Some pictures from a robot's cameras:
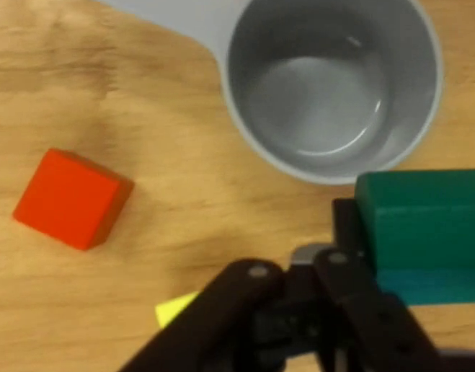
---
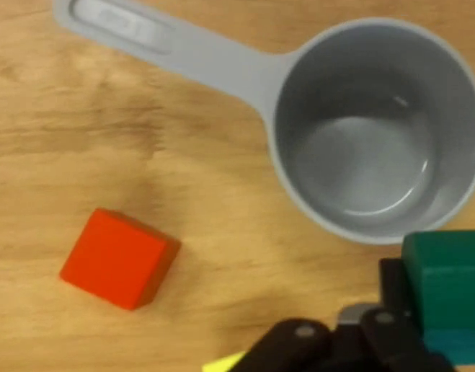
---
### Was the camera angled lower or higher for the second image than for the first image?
higher

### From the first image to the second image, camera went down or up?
up

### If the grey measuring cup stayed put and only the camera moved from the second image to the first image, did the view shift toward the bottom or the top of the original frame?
the bottom

